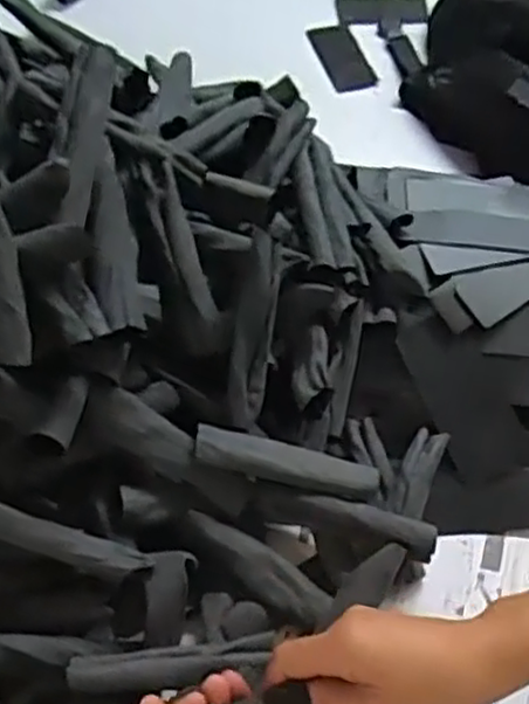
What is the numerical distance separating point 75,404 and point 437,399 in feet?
1.06

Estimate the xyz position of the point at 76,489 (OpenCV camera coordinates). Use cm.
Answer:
(-14.4, 10.6, 60.9)

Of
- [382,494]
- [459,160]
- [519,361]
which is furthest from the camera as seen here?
[459,160]

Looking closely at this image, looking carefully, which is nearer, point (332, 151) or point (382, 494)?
point (382, 494)

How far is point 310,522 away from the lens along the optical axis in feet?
2.10

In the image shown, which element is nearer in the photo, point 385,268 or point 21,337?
point 21,337

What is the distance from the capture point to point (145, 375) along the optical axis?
0.63 m

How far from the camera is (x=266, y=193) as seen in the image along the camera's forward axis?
0.69 metres

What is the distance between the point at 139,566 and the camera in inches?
23.19

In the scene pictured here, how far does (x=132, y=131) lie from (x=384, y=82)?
0.48m

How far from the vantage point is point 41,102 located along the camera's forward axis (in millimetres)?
618

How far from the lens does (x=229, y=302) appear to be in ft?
2.19

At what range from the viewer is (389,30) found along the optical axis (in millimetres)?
1088

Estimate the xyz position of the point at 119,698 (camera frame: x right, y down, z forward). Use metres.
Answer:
(-0.105, 0.252, 0.557)

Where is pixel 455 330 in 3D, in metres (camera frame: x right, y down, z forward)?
(0.174, -0.018, 0.731)

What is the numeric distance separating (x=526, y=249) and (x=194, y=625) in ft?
1.50

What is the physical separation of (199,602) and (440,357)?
12.01 inches

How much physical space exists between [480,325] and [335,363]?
139mm

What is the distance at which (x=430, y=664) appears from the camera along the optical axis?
0.41 metres

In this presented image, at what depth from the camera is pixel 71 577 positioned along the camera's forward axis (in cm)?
59.0

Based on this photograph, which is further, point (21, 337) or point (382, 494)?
point (382, 494)

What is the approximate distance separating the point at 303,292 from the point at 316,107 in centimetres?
43.9

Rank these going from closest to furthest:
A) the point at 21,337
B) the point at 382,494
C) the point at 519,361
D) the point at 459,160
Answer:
the point at 21,337 < the point at 382,494 < the point at 519,361 < the point at 459,160
